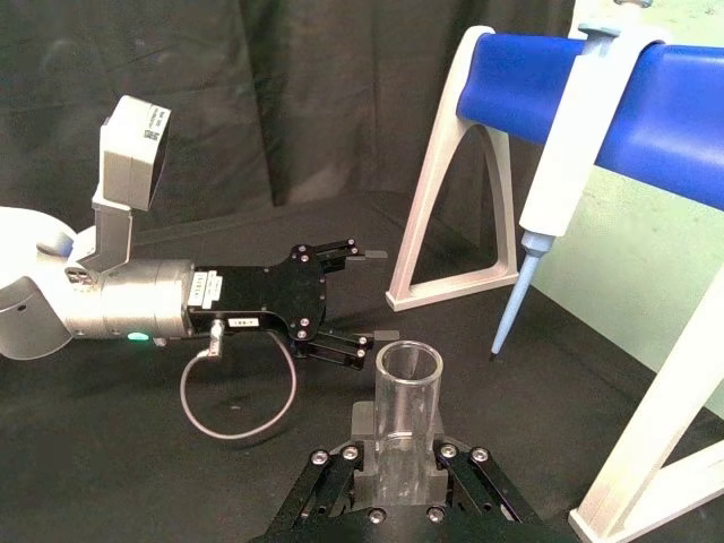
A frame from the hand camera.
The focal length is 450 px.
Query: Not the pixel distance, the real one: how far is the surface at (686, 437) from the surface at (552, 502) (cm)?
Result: 13.1
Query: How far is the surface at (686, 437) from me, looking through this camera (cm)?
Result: 34.9
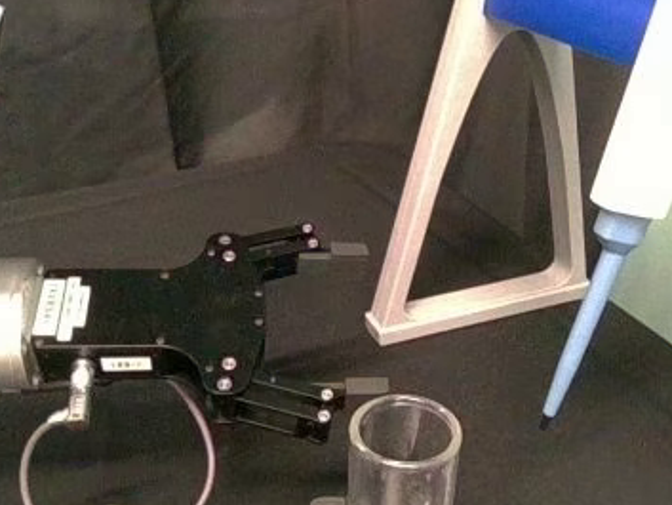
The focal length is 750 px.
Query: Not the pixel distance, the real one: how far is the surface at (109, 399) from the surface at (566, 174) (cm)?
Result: 31.7
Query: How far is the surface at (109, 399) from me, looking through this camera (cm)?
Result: 44.2
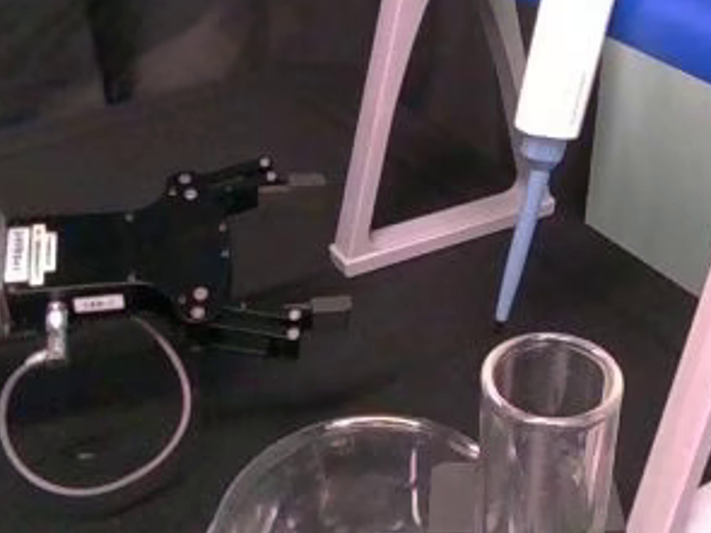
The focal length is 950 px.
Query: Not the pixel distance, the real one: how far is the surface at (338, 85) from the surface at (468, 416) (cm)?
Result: 44.2
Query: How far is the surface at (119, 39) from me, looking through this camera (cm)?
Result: 83.2
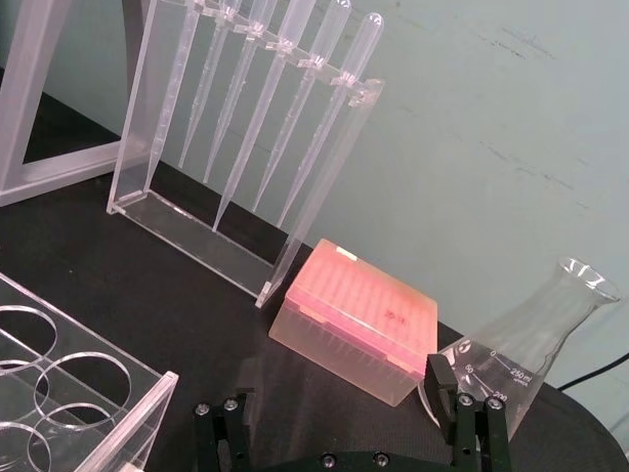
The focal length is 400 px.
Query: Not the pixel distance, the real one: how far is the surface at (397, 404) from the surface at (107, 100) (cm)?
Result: 77.5
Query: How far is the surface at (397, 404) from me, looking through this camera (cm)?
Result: 29.9
